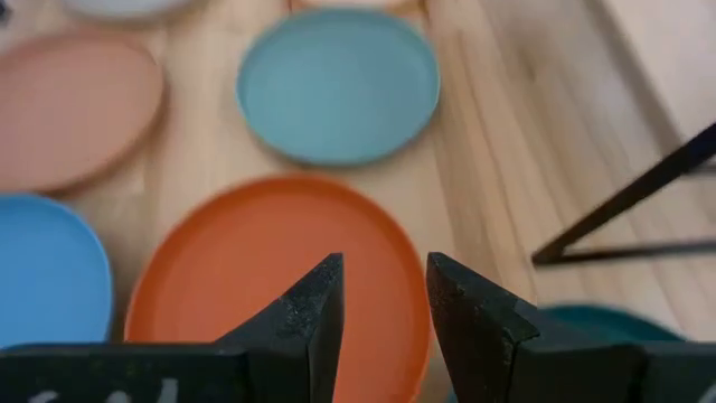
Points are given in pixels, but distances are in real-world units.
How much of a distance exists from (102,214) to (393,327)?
0.809 feet

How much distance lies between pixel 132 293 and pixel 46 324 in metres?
0.066

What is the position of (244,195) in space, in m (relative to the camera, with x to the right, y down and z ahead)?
(-0.083, -0.006, 0.273)

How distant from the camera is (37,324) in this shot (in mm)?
246

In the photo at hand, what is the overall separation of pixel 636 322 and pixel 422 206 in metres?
0.157

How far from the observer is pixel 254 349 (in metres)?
0.038

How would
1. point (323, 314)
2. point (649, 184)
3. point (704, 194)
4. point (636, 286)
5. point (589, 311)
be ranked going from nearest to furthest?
point (323, 314)
point (649, 184)
point (589, 311)
point (636, 286)
point (704, 194)

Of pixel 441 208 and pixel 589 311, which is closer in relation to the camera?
pixel 589 311

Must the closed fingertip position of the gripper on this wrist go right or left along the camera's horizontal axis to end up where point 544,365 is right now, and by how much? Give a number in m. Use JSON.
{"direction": "right", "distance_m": 0.016}

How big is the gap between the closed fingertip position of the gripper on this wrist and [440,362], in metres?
0.165

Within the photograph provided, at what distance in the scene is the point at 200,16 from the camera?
15.31 inches

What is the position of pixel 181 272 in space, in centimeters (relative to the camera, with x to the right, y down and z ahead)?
(-12.5, 4.9, 26.0)

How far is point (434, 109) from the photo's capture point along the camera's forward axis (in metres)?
0.307

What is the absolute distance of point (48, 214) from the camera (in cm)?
26.2

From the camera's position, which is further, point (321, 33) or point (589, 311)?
point (321, 33)

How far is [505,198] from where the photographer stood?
11.56 inches

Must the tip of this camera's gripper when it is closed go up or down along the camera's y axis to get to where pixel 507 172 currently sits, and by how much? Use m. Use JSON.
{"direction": "up", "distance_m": 0.044}

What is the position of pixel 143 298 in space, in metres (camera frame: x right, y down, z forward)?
(-0.143, 0.064, 0.243)

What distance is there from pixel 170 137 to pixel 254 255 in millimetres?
143

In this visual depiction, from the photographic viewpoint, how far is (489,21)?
381 mm

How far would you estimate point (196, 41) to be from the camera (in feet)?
1.223

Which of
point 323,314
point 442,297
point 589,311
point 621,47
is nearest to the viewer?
point 323,314

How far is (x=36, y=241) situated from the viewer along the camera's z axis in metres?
0.266

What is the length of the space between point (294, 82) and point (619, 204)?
0.277m

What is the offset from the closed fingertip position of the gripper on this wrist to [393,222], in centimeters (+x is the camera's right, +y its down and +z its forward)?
(1.6, -0.6, 14.5)

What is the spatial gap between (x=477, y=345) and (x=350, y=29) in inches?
14.49

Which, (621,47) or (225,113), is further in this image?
(621,47)
